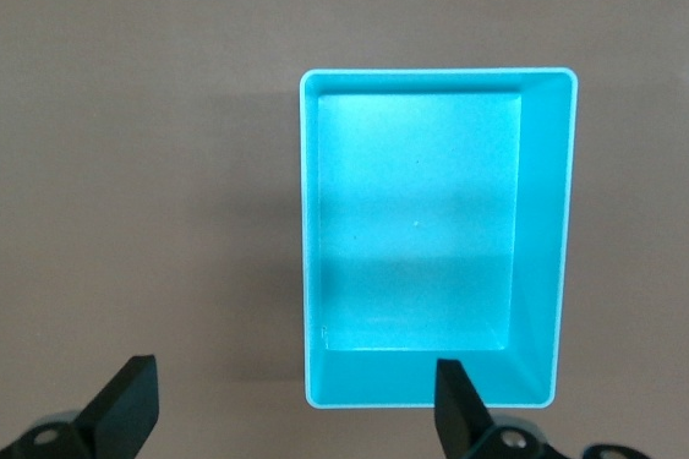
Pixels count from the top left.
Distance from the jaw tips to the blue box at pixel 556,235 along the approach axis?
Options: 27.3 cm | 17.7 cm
27.3 cm
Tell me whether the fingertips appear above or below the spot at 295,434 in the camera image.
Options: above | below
above
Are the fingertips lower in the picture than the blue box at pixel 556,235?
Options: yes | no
yes
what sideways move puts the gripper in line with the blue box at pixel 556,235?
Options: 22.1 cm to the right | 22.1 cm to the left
22.1 cm to the right
